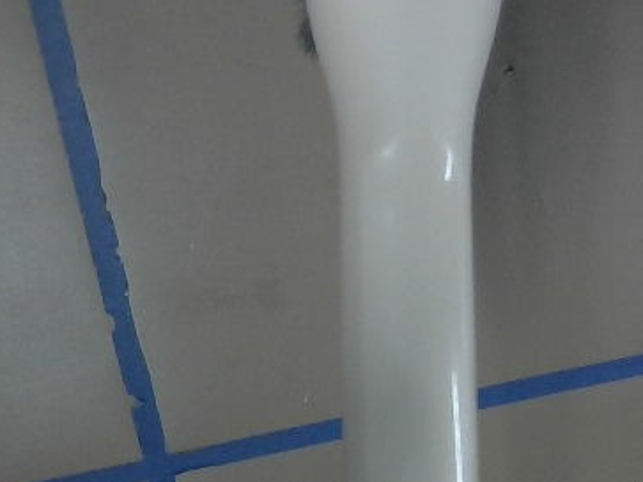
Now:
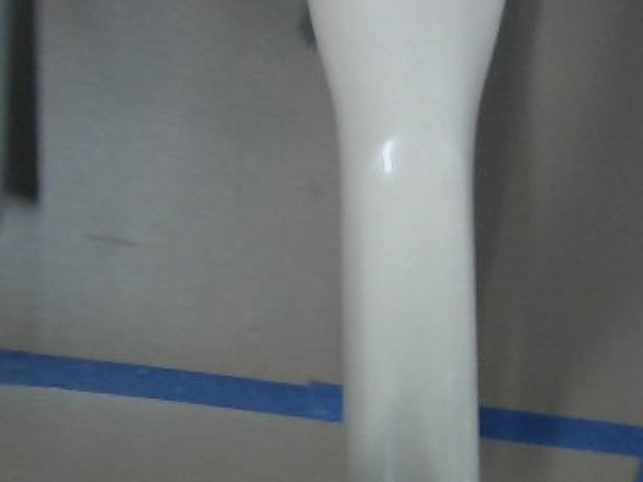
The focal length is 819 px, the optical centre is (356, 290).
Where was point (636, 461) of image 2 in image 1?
out of view
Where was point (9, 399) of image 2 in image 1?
out of view
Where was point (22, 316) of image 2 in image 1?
out of view
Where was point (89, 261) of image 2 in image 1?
out of view
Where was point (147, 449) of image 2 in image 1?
out of view
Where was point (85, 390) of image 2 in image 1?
out of view
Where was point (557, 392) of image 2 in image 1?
[67, 462]
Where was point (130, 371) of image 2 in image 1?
out of view
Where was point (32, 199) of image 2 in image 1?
out of view
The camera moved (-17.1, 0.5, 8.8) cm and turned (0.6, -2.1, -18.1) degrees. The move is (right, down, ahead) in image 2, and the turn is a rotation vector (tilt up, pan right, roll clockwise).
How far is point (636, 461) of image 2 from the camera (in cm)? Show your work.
In image 1: out of view, so can't triangulate
Depth by eye ~ 23.8 cm
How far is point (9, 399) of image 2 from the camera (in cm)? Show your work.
In image 1: out of view, so can't triangulate
Depth by eye ~ 22.3 cm
